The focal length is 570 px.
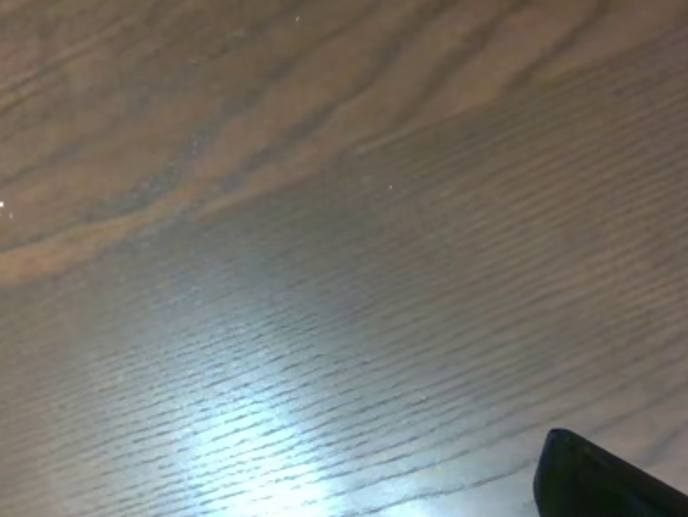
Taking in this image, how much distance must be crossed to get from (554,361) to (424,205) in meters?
0.091

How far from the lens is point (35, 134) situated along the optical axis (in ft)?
0.778

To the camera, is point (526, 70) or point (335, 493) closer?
point (526, 70)

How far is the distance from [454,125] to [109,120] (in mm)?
147

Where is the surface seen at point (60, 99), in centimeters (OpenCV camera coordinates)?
(-12.5, -7.1, 23.5)

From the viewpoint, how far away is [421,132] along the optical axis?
0.245m

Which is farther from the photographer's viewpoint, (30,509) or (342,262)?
(30,509)

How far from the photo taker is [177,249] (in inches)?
9.86

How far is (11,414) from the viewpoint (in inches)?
10.39

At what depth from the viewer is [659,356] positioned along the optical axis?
26.9cm

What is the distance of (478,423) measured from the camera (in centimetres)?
27.3

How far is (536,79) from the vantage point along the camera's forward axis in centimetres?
24.3

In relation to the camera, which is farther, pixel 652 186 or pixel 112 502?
pixel 112 502

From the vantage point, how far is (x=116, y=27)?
9.05 inches

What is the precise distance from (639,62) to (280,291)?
0.562ft

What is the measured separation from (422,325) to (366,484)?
8.4 cm

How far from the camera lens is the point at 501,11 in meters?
0.236

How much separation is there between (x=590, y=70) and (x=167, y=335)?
0.212m

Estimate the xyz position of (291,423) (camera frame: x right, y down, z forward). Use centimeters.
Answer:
(-2.6, 7.9, 27.0)

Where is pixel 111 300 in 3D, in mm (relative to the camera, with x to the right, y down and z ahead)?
(-109, 20, 254)

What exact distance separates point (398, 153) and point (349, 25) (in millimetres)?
56
